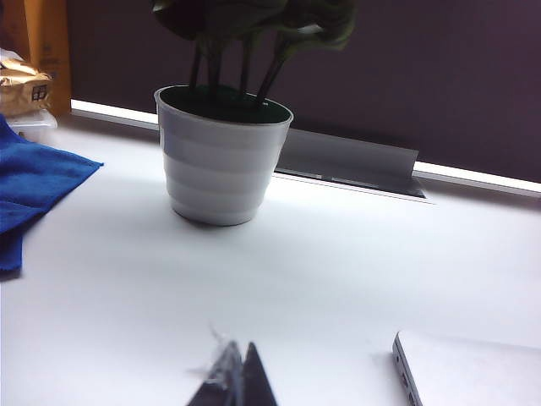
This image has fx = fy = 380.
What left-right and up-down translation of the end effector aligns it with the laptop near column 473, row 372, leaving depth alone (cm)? right 15.8 cm, down 17.6 cm
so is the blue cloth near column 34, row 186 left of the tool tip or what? yes
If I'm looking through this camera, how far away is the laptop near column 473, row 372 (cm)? 29.4 cm
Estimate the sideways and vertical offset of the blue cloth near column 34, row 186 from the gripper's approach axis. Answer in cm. left 27.6 cm, down 11.9 cm
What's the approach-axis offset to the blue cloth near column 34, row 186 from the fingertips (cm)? 33.3 cm
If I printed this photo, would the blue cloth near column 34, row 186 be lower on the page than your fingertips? no
